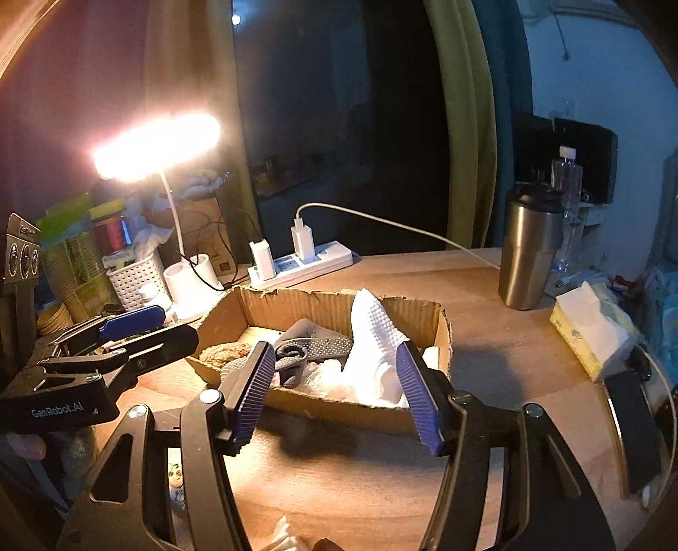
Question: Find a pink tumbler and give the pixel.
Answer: No pink tumbler in this image

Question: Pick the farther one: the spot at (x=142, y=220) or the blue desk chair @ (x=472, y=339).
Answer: Blue desk chair not found

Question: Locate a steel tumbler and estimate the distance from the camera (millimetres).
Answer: (x=529, y=254), 266 millimetres

